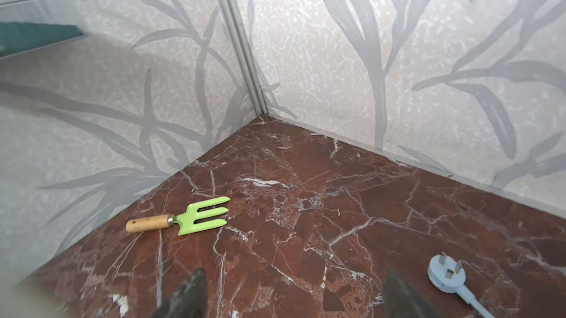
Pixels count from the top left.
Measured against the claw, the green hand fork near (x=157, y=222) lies left.
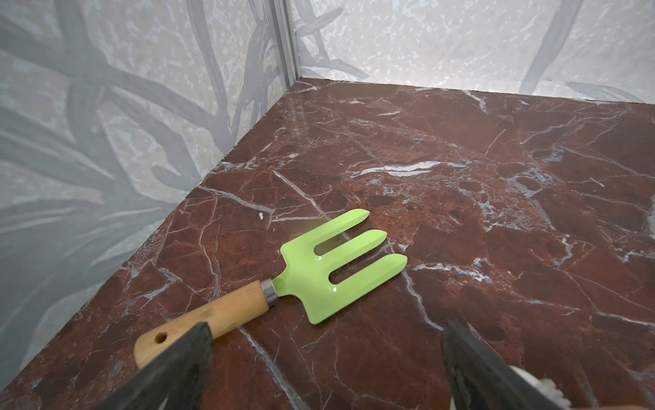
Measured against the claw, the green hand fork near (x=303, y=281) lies left.
